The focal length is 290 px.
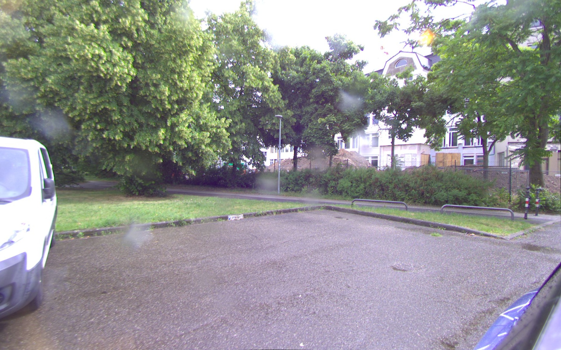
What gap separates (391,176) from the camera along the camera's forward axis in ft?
48.1

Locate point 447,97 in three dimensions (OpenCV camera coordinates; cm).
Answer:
(876, -366, 1486)

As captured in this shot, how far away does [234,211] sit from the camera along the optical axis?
921 centimetres

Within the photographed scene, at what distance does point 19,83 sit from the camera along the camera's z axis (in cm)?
1166

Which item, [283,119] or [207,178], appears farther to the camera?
[207,178]

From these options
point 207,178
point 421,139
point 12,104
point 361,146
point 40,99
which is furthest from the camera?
point 361,146

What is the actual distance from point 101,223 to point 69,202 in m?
6.09

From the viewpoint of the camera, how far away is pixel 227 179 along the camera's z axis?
23.0 m

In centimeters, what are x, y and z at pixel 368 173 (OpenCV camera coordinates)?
(489, 12, 1546)

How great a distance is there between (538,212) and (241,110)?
51.1ft

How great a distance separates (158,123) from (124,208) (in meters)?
3.91

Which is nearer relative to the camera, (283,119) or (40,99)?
(40,99)

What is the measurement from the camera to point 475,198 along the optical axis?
12663mm

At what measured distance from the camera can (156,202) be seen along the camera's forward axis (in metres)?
11.8

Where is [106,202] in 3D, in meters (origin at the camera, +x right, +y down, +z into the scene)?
(-6.71, 1.16, 11.42)

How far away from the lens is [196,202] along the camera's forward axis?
11.7 meters

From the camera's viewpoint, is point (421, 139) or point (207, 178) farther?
point (421, 139)

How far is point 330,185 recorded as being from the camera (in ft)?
53.7

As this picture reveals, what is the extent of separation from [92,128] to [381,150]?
45.6 m

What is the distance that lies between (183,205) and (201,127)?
4.30 m

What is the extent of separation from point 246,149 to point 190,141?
646 centimetres

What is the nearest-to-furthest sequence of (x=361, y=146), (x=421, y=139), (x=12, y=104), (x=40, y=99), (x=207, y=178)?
(x=40, y=99) < (x=12, y=104) < (x=207, y=178) < (x=421, y=139) < (x=361, y=146)

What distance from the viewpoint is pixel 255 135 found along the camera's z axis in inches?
773
